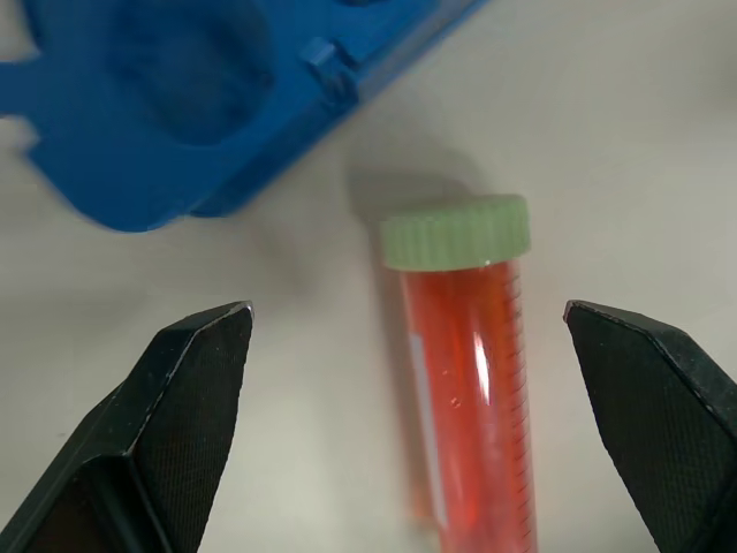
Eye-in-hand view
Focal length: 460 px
Say the depth of the spot at (74,113). I need it in inches. Leave out the unit. 3.5
What's the camera's distance to the tube at (468,380), in inches? Leave out the unit. 4.5
Give me the range from the camera to the spot at (200,493). I need it in inches. Leave out the unit. 2.8
